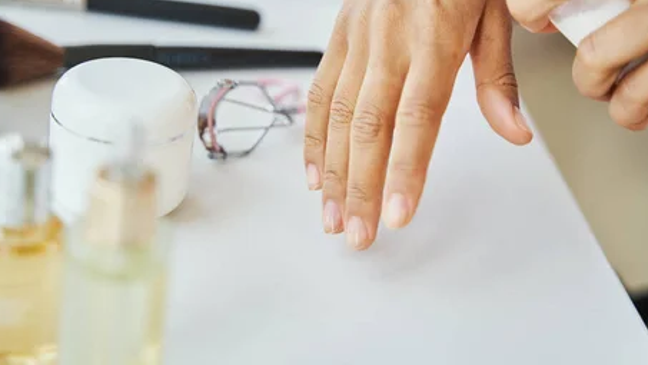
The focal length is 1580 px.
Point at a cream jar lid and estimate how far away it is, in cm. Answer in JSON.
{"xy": [123, 99], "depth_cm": 69.8}
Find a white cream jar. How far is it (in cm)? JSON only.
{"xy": [106, 112], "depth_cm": 69.1}
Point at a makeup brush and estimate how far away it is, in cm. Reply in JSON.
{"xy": [47, 60], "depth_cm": 80.3}
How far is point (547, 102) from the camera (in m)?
1.259
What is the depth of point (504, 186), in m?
0.793
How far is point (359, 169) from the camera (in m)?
0.743
